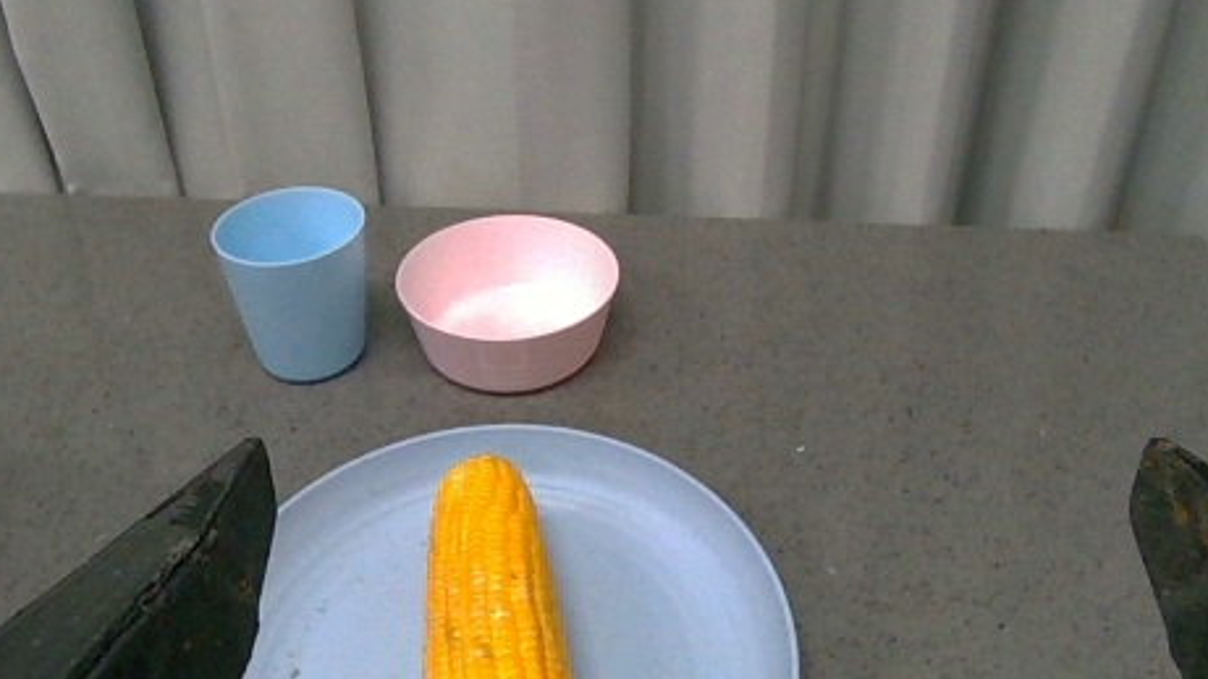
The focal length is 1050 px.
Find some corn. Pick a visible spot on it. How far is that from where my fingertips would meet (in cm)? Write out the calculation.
Where the fingertips would meet: pixel (677, 464), depth: about 10.0 cm
Corn: pixel (496, 651), depth: about 35.3 cm
Ahead = object depth - fingertip depth = 35.3 - 10.0 = 25.3 cm
Right of the fingertips: about -4.2 cm
Down from the fingertips: about 12.0 cm
Total distance = sqrt(ahead^2 + right^2 + down^2) = sqrt(25.3^2 + (-4.2)^2 + 12.0^2) = 28.3 cm
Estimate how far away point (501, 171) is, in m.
0.706
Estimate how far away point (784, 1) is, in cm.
63.8
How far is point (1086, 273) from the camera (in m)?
0.655
